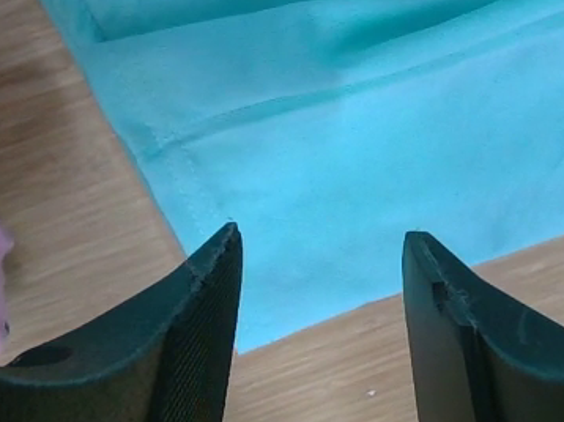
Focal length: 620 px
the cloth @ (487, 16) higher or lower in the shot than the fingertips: higher
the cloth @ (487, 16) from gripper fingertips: 96 mm
